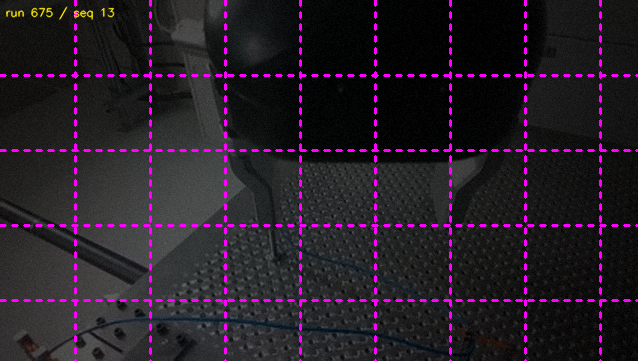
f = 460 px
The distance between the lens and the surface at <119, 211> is 1.8 meters.
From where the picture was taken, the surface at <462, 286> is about 0.6 meters away.
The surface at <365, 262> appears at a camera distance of 0.6 meters.
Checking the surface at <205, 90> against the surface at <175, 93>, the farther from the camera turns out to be the surface at <175, 93>.
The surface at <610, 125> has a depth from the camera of 1.2 meters.
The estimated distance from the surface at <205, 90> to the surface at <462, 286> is 1.7 meters.
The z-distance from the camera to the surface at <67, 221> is 1.8 meters.
